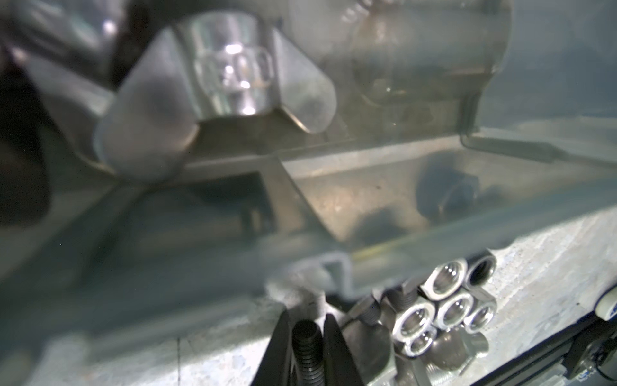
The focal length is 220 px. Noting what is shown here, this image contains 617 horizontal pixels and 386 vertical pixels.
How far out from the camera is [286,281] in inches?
3.47

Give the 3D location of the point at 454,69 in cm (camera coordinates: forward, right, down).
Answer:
(7.4, 5.1, -4.1)

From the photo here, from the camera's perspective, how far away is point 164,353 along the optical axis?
0.082 meters

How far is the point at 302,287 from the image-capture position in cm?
9.2

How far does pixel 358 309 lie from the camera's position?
0.086m

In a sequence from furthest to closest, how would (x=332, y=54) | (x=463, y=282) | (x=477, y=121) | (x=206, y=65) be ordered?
(x=463, y=282) → (x=477, y=121) → (x=332, y=54) → (x=206, y=65)

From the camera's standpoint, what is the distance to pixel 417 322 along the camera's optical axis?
0.110 m

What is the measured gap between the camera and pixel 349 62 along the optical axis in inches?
2.50

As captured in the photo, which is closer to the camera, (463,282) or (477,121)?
(477,121)

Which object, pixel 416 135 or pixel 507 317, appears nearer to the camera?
pixel 416 135

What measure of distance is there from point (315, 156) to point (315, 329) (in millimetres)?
63

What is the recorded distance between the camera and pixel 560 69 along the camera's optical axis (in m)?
0.090

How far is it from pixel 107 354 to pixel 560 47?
0.658ft

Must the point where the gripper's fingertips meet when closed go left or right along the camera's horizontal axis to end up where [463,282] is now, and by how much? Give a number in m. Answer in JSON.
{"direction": "right", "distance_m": 0.081}

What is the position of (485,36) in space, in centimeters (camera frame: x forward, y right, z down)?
(7.2, 6.0, -5.0)

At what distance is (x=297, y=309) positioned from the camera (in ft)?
0.313

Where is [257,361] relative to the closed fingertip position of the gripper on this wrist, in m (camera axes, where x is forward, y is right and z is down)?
(0.005, -0.020, 0.018)

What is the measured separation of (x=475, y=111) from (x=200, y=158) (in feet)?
0.325

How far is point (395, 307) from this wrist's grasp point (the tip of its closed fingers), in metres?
0.045

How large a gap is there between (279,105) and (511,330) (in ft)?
0.813

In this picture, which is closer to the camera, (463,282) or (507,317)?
(463,282)

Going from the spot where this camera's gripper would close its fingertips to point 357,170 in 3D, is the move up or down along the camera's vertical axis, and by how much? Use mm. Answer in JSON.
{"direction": "up", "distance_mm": 60}

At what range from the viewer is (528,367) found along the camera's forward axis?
219mm

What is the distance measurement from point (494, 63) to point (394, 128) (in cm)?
4.2

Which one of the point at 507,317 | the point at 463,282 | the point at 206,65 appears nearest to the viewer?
the point at 206,65

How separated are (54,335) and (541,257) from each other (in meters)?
0.255

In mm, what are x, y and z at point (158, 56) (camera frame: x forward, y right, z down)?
(39, -26, -24)
